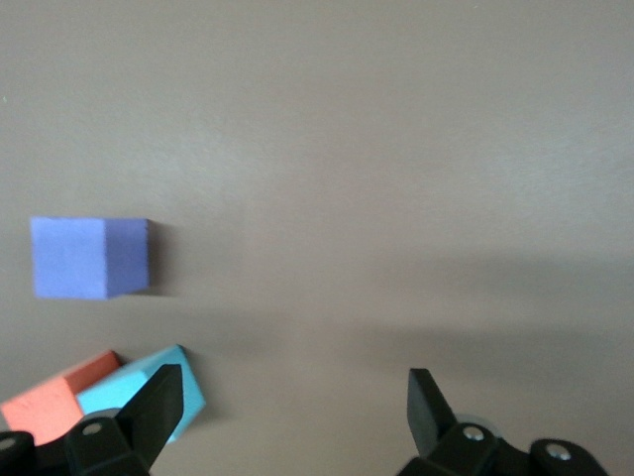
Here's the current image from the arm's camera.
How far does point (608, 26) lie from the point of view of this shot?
11.6 inches
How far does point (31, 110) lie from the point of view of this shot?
13.4 inches
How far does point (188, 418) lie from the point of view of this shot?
12.6 inches
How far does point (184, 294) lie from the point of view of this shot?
13.5 inches
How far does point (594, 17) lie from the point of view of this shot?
11.6 inches
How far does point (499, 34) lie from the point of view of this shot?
11.8 inches
